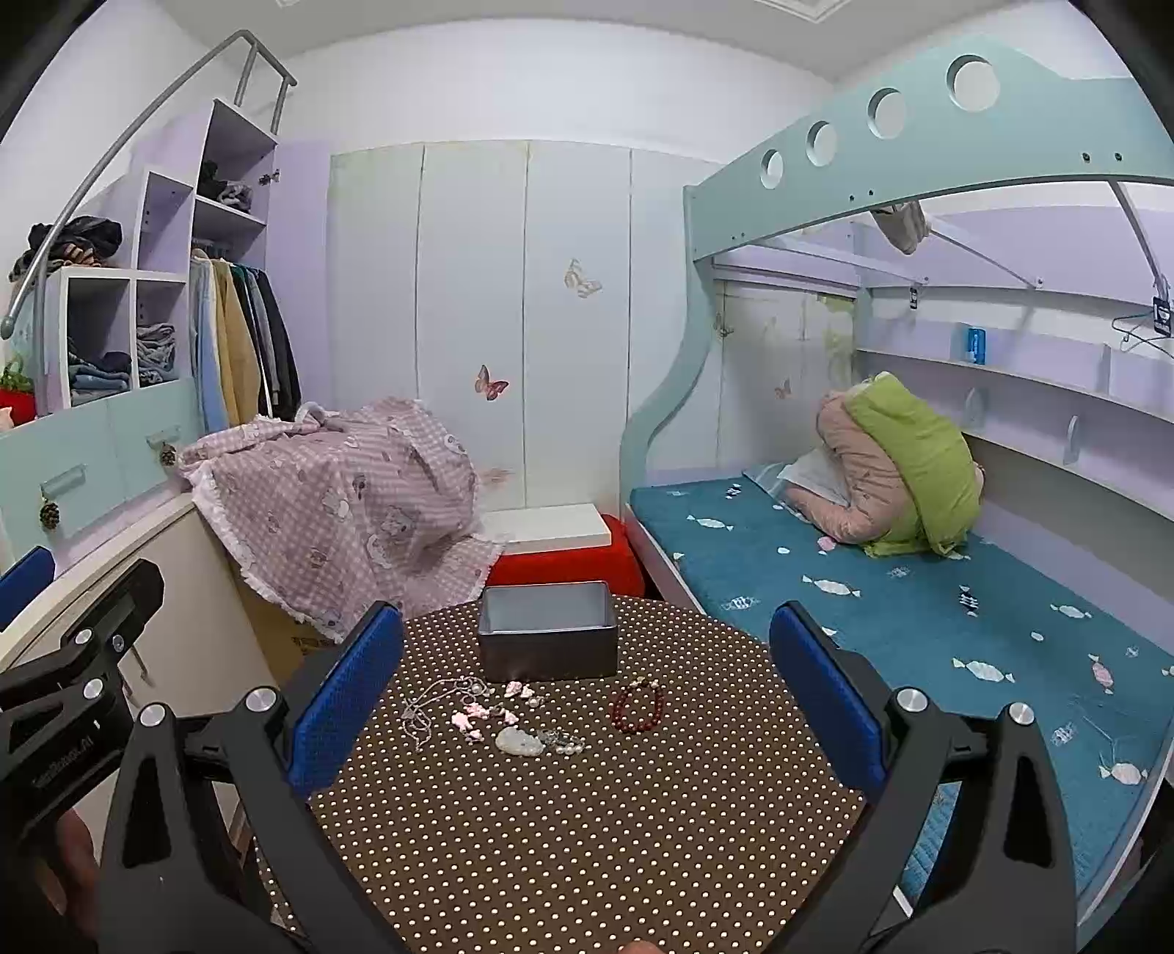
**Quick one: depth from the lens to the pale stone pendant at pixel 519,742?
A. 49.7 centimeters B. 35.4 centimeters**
B

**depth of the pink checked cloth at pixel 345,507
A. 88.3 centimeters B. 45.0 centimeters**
A

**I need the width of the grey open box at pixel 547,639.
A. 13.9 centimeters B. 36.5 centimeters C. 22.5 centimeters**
A

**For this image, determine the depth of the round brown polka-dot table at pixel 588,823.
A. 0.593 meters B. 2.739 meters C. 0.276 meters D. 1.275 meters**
C

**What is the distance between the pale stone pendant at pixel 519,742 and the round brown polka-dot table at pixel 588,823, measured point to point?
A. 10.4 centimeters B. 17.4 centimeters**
A

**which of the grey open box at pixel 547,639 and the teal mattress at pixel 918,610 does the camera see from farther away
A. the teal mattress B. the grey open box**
A

